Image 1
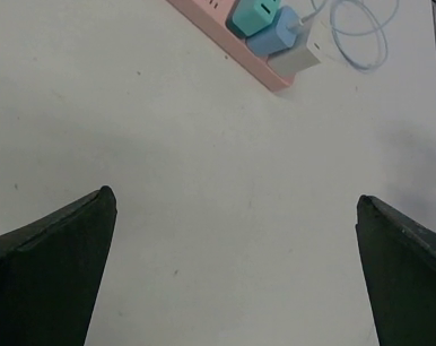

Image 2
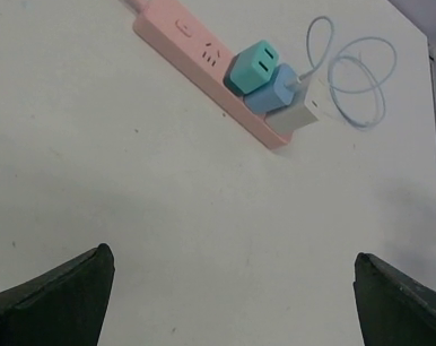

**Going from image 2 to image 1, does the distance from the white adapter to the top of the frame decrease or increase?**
Decrease

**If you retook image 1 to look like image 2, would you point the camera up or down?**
Up

